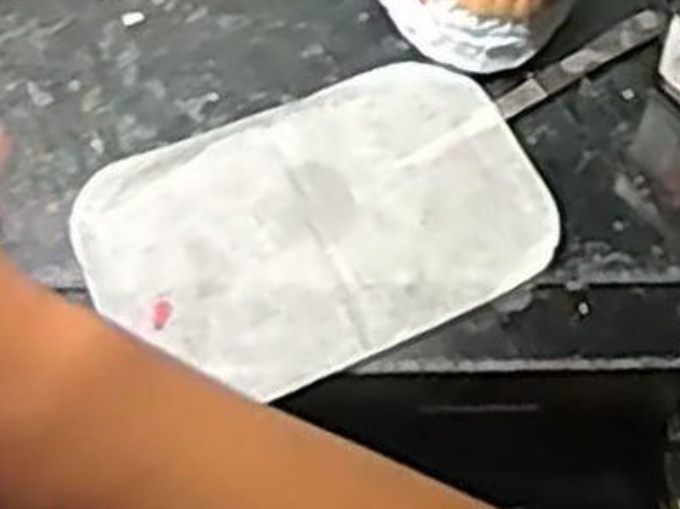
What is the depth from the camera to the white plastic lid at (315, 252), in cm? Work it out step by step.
Edge pixels: (98, 313), (529, 156)
Real span across the line of sight ≈ 17.5 cm
Span in pixels = √((529 − 98)² + (313 − 156)²) = 459 px
Focal length ≈ 1350 px
Distance from the camera = focal length × real span ÷ span in pixels = 1350 × 17.5 ÷ 459 = 51.5 cm
